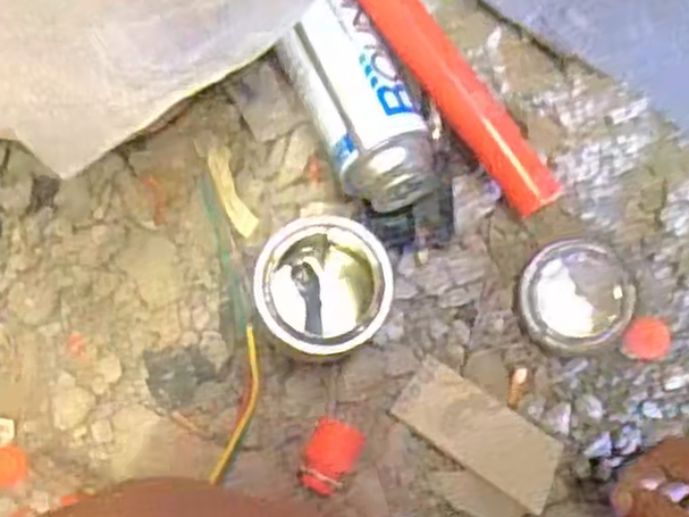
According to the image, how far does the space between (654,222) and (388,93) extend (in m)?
0.194

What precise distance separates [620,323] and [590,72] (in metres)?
0.169

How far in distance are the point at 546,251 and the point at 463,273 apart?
0.196ft

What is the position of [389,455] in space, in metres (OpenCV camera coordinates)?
(0.031, 0.135, 0.607)

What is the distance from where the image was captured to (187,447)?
595 mm

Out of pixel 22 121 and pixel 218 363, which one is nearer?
pixel 22 121

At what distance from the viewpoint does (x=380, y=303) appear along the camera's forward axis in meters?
0.538

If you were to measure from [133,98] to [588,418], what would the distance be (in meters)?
0.389

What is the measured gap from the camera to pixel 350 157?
1.865ft

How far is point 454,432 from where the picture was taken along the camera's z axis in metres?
0.606

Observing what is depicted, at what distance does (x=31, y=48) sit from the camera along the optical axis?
37.1 cm

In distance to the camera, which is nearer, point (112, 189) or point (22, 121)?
point (22, 121)

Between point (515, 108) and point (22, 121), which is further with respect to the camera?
point (515, 108)

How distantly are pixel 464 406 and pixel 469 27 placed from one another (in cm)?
26.1

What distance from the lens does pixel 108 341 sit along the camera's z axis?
632 mm

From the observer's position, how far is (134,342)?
24.81 inches

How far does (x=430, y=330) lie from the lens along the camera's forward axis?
24.87 inches

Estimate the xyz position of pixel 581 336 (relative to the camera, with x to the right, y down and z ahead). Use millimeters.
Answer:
(162, 54, 608)

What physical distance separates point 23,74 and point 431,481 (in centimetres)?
37.8

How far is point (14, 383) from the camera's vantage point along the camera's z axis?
0.623m

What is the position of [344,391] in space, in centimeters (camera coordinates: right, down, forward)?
(0.0, 9.4, 62.2)
